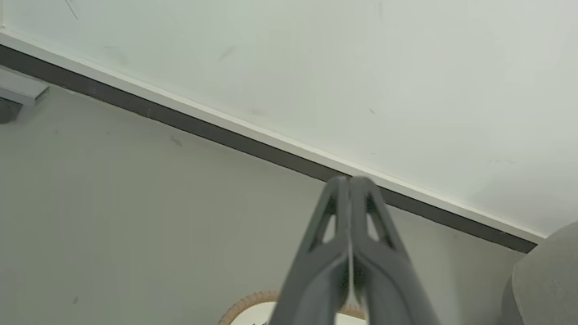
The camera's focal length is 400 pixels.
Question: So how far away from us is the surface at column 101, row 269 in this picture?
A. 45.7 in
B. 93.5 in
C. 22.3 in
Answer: C

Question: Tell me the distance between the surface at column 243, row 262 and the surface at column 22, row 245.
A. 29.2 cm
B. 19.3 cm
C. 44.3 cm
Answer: A

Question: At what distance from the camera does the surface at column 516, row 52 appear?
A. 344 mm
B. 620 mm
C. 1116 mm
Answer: B

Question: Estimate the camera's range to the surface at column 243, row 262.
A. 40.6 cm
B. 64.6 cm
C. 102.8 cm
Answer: B

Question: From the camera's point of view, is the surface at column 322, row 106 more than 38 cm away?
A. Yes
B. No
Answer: A

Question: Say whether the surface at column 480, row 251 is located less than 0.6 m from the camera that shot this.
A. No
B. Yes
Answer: A

